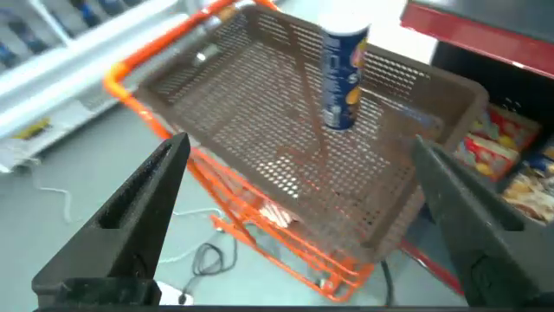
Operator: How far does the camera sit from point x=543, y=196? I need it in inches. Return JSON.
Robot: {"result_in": 24.4}
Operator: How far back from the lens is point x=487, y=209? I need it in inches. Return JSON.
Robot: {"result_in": 3.4}
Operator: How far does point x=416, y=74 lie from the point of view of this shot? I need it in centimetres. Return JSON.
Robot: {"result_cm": 48.1}
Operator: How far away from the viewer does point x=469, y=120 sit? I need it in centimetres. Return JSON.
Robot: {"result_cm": 42.2}
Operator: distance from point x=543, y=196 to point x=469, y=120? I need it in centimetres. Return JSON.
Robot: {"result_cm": 38.8}
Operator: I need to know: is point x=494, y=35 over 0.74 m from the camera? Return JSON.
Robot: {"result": false}
